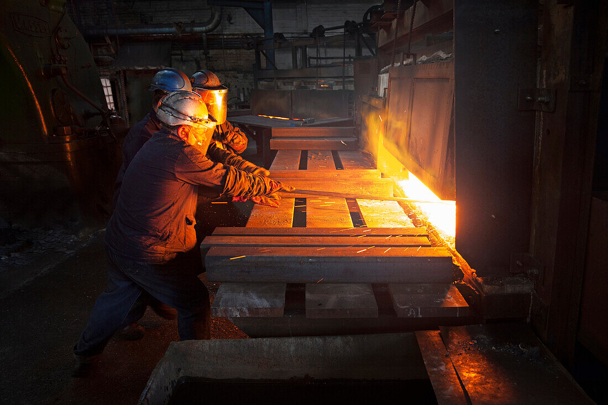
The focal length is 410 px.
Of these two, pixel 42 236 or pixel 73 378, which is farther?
pixel 42 236

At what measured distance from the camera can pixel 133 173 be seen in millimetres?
2299

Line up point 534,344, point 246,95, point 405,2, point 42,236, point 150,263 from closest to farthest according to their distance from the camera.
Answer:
1. point 534,344
2. point 150,263
3. point 405,2
4. point 42,236
5. point 246,95

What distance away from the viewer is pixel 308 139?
4.46 m

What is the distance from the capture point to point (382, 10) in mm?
3043

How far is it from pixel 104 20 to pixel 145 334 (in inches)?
590

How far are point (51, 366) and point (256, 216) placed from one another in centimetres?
184

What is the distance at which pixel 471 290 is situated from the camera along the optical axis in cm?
188

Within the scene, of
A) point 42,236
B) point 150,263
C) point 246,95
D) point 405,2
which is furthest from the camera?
point 246,95

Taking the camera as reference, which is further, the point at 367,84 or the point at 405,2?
the point at 367,84

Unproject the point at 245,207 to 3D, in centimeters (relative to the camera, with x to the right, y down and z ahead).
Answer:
(-83, 7, 583)

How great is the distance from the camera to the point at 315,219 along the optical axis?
7.76ft

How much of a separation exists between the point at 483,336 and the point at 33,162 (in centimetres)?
493

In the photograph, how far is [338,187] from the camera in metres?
2.94

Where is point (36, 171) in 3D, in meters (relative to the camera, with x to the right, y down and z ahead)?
(-3.06, -0.35, 4.71)

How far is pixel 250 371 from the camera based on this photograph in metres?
1.79

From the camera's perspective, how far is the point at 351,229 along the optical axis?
6.95ft

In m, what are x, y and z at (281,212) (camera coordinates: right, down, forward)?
(-0.14, 0.06, 2.50)

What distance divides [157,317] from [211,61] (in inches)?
512

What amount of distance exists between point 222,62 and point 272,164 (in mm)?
12486

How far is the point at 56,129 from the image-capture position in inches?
185

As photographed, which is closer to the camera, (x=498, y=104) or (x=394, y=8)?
(x=498, y=104)

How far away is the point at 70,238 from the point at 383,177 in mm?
3828
